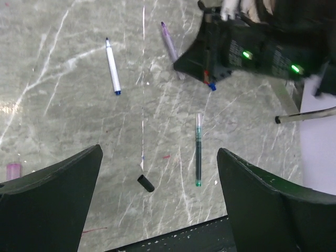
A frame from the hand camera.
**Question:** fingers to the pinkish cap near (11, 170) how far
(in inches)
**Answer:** About 7.7 in.

